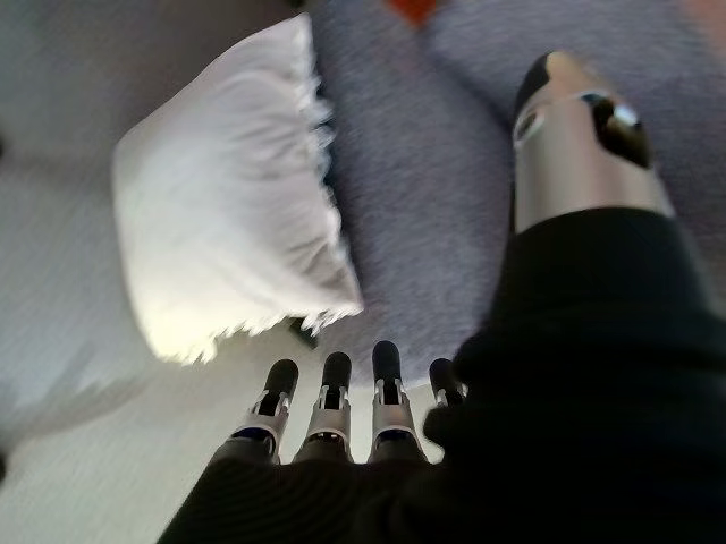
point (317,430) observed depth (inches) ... 4.4
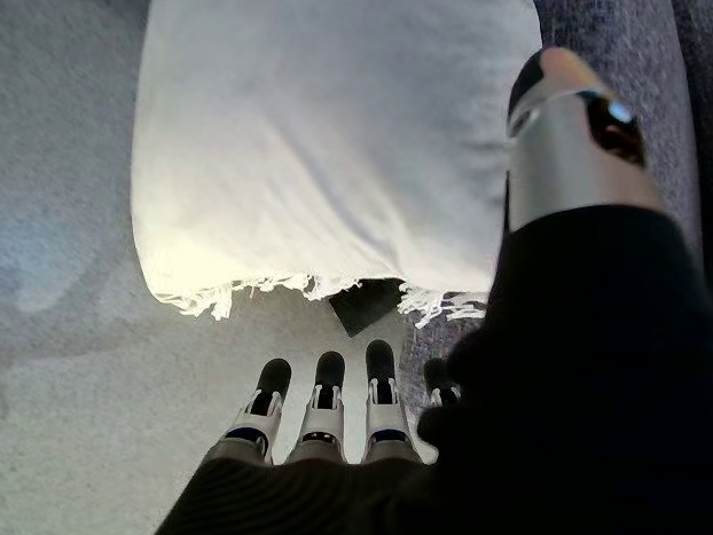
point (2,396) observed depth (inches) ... 12.8
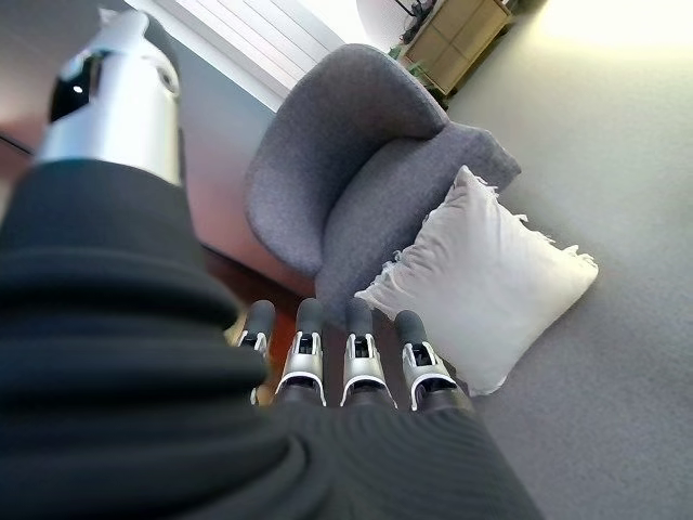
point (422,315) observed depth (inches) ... 32.1
